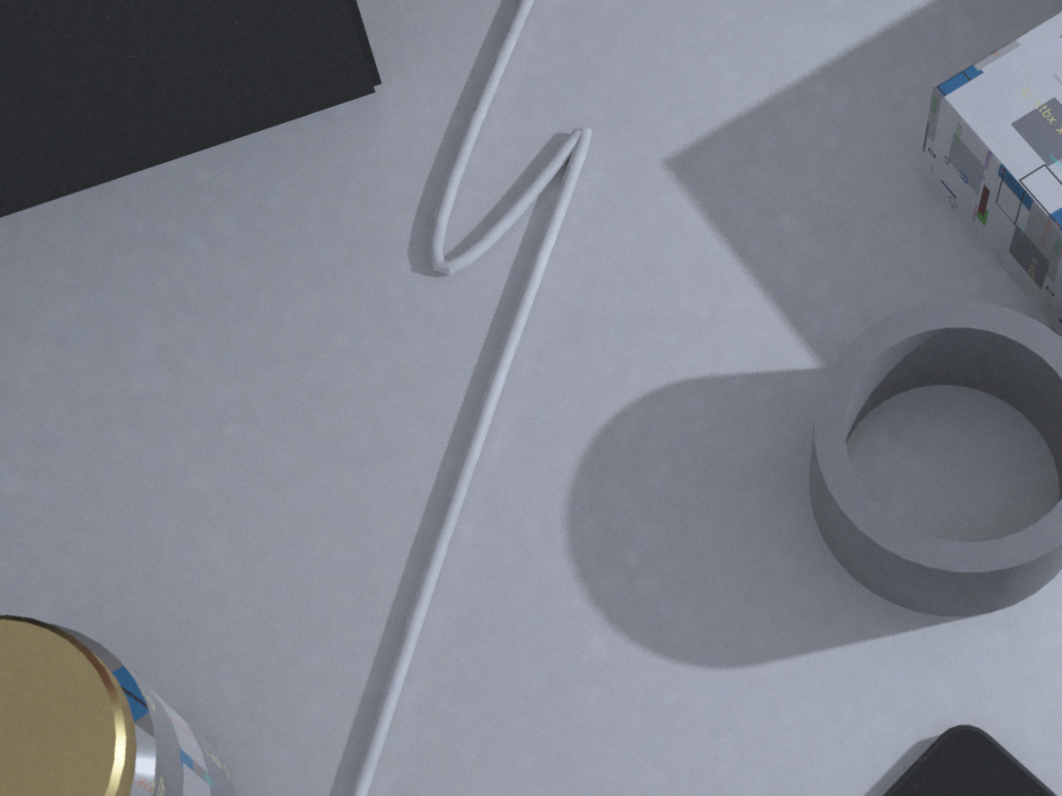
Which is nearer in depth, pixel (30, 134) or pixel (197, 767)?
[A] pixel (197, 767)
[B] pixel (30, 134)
A
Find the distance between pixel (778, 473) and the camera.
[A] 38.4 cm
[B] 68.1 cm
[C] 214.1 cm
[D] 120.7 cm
B
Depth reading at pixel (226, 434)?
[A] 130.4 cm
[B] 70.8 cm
B
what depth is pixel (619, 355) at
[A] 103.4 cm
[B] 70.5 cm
B
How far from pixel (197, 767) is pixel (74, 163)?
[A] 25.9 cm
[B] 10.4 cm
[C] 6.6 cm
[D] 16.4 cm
A
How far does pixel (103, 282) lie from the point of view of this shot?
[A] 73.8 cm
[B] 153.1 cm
A
